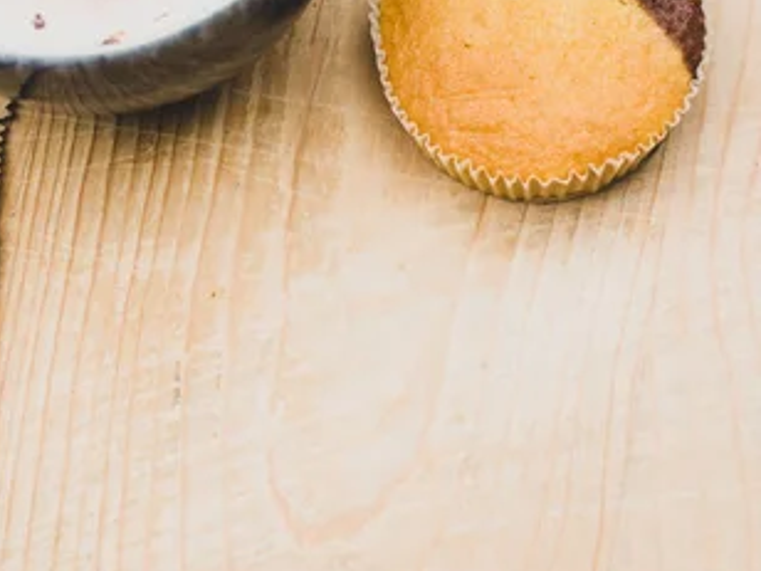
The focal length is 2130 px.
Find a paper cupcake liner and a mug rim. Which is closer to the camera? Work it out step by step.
Paper cupcake liner: at (517, 181), depth ≈ 45.9 cm
Mug rim: at (161, 35), depth ≈ 41.6 cm
Compare the depths: 41.6 < 45.9
Closer: mug rim
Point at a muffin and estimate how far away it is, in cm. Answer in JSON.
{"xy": [539, 38], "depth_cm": 45.9}
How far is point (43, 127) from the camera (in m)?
0.49
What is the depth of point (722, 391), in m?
0.45
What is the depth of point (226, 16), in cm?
41.7
